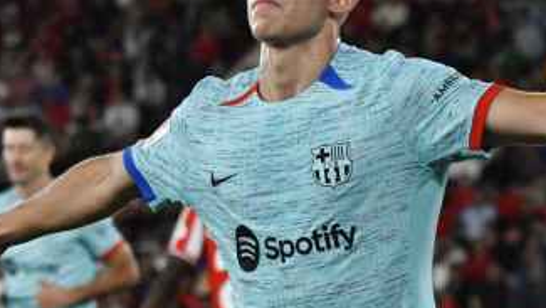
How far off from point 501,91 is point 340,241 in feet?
1.60

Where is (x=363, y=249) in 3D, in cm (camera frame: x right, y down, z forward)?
(20, 21, 891)

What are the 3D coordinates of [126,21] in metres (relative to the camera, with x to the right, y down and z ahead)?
(-1.56, -1.42, 44.17)

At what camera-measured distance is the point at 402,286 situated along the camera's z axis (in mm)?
8961

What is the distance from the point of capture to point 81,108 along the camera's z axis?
40.4 meters

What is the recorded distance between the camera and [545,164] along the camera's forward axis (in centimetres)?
3647

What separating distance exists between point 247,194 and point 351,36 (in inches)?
1290

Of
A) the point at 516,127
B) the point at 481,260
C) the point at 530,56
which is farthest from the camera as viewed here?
the point at 530,56

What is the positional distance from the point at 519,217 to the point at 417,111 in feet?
84.5

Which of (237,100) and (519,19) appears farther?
(519,19)

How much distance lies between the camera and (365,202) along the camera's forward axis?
8890 millimetres

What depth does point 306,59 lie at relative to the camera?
9.26m

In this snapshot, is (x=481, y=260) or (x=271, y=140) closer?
(x=271, y=140)

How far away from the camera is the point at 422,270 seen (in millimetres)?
9108

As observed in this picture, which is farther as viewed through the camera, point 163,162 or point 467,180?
point 467,180

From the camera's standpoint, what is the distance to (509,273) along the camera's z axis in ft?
107

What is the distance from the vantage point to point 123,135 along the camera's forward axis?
128 ft

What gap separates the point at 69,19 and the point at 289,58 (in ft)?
117

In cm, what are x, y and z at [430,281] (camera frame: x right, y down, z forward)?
(35, 29, 925)

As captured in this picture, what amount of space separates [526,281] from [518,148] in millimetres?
5478

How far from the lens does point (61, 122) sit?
40.4 m

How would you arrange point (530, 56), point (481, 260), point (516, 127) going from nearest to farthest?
point (516, 127) → point (481, 260) → point (530, 56)

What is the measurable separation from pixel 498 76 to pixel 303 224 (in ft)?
101
